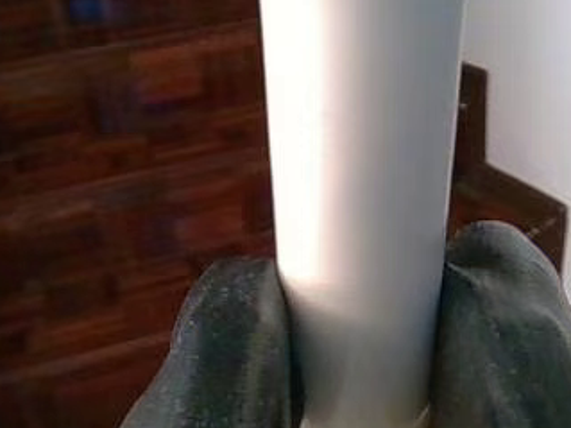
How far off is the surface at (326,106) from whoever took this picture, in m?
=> 0.072 m
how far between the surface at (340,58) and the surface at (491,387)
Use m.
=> 0.035 m
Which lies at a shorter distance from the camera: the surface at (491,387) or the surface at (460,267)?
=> The surface at (491,387)
